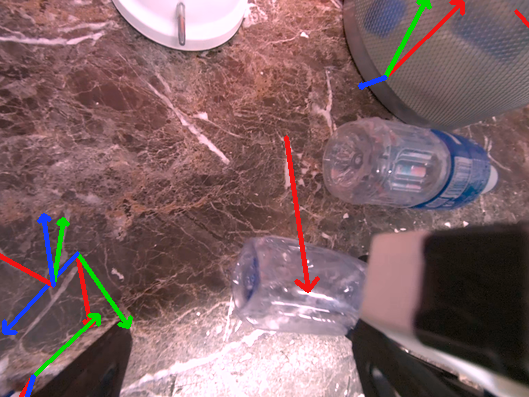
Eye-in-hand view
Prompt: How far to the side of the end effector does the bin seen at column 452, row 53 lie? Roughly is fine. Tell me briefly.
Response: Roughly 17 cm to the right for the bin seen at column 452, row 53.

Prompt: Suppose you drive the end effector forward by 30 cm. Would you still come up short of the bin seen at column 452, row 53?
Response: no

